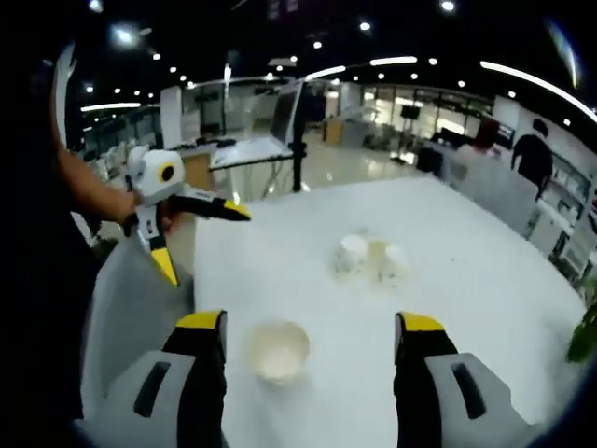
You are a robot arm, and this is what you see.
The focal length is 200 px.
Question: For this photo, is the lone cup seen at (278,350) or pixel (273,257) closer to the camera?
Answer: The lone cup seen at (278,350).

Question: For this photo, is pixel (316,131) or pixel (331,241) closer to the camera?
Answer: Pixel (331,241).

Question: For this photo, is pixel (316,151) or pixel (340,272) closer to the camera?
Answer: Pixel (340,272).

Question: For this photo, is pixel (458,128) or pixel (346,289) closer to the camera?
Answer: Pixel (346,289).

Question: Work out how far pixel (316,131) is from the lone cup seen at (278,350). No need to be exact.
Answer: 628 centimetres.

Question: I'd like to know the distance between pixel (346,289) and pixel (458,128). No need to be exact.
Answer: 585 centimetres.

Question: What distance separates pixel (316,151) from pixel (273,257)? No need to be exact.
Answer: 483 centimetres.

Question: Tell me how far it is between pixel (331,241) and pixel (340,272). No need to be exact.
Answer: 13 centimetres.

